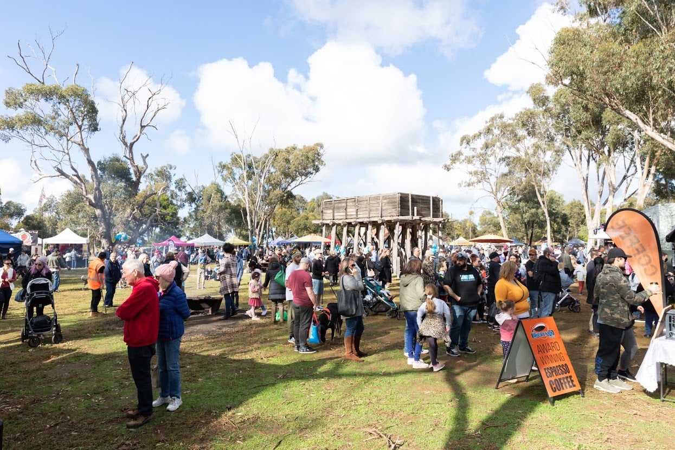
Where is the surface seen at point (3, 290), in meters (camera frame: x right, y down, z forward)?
(-8.36, 1.65, 10.36)

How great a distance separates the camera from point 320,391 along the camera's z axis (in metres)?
5.48

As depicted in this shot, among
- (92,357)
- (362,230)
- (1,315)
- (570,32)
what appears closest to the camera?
(92,357)

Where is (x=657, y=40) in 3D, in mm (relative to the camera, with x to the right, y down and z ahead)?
(11527, -6633, 14906)

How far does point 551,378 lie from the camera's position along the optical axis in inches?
200

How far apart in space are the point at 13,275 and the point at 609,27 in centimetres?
2354

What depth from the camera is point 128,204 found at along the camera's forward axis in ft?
160

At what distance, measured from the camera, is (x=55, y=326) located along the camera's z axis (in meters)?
8.23

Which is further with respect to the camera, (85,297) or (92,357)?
(85,297)

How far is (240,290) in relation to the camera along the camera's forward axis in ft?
57.4

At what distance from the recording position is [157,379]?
5250mm

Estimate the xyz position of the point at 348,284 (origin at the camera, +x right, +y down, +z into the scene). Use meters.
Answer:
(0.17, 0.96, 6.67)

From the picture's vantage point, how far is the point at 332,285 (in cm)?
1766

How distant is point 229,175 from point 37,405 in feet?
137

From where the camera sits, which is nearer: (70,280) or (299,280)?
(299,280)

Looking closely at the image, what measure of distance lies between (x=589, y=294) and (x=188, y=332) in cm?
927

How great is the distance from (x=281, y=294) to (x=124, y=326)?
5445 mm

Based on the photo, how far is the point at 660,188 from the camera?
113 ft

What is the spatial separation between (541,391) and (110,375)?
6.07 m

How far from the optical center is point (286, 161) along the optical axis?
136ft

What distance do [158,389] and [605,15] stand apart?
80.4ft

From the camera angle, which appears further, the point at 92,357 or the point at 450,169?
the point at 450,169

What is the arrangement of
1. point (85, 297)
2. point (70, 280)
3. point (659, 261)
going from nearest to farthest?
point (659, 261), point (85, 297), point (70, 280)
